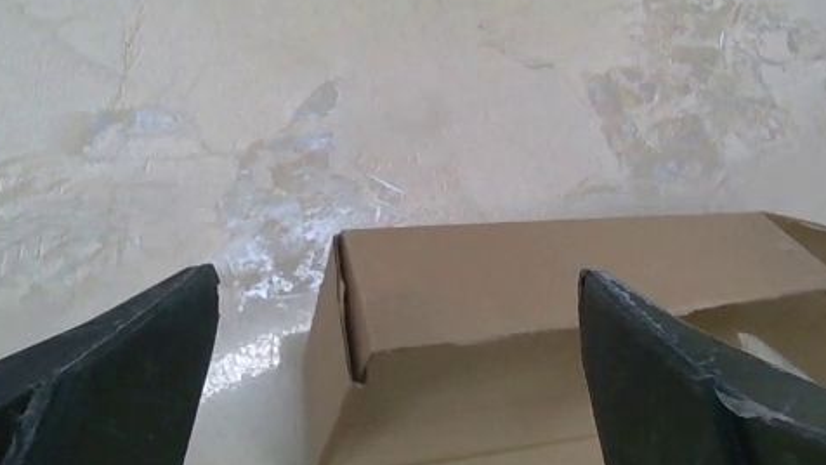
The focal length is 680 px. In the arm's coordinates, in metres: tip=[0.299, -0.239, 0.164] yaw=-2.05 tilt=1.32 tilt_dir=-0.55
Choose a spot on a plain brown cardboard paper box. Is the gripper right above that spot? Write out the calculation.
Plain brown cardboard paper box: pixel (450, 431)
Going straight down, the gripper lands at: (348, 340)
Error right in the picture ≈ 0.052 m
Error up in the picture ≈ -0.017 m
Picture right, in the arm's axes = (cos(yaw), sin(yaw)) = (cos(-2.05), sin(-2.05)) = (-0.461, -0.887)
Picture up, in the arm's axes = (-sin(yaw), cos(yaw)) = (0.887, -0.461)
Move = error right × picture right + error up × picture up = 0.052 × (-0.461, -0.887) + (-0.017) × (0.887, -0.461) = (-0.039, -0.038) m
Goal = tip + move = (0.299, -0.239) + (-0.039, -0.038) = (0.260, -0.277) m
Length of the move = √((-0.039)² + (-0.038)²) = 0.054 m
Lined up (within 0.02 m)? 0.054 ≥ 0.02, so no
